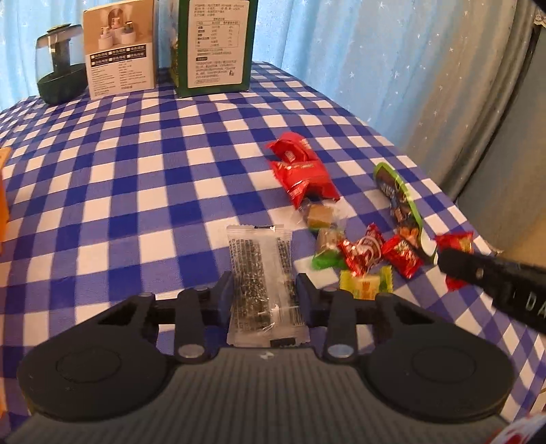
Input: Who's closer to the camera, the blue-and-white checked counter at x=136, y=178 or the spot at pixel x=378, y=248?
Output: The spot at pixel x=378, y=248
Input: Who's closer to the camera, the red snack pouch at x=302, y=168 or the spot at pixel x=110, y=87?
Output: The red snack pouch at x=302, y=168
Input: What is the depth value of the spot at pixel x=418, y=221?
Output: 20.4 cm
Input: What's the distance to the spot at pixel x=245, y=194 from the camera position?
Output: 23.6 cm
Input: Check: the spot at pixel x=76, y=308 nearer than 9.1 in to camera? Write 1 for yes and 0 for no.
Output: 1
